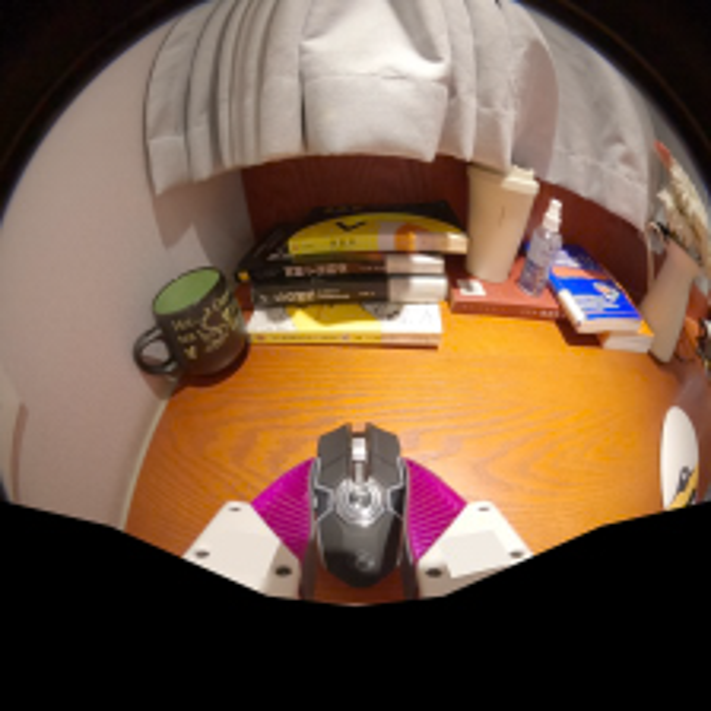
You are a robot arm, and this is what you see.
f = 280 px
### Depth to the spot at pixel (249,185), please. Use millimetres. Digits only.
371

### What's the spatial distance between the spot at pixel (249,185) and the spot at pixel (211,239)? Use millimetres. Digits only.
132

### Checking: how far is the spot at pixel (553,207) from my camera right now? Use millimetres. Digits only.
228

